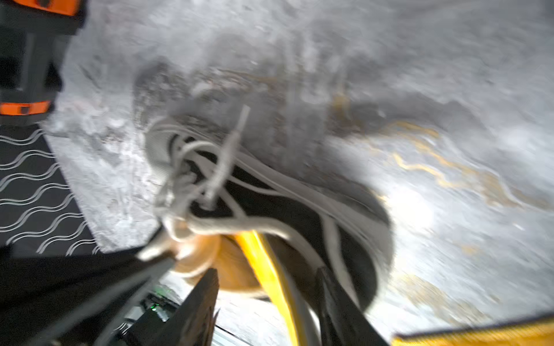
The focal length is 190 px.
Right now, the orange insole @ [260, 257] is 1 in from the gripper tips.
